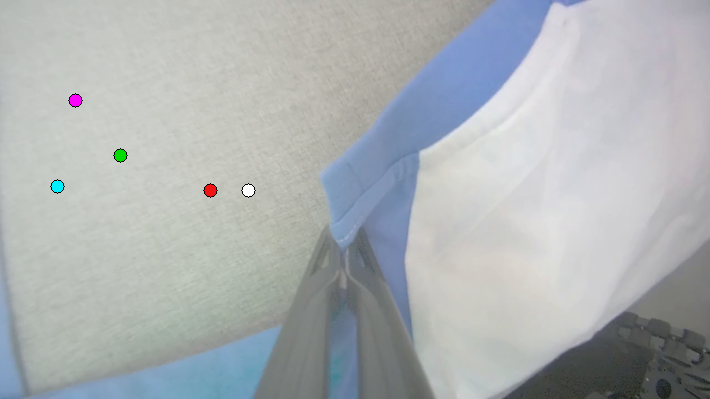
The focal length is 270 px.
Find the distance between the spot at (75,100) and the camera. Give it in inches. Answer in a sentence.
The camera is separated from the spot at (75,100) by 3.7 inches.

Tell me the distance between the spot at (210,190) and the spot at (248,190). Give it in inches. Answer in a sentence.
In the real scene, the spot at (210,190) and the spot at (248,190) are separated by 0.5 inches, point to point.

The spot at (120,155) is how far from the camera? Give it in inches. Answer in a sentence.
Seen from the camera, the spot at (120,155) lies at a depth of 3.6 inches.

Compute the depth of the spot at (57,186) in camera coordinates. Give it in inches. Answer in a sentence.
The spot at (57,186) appears at a camera distance of 3.5 inches.

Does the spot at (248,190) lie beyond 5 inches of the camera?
No

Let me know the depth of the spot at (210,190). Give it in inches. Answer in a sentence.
Seen from the camera, the spot at (210,190) lies at a depth of 3.8 inches.

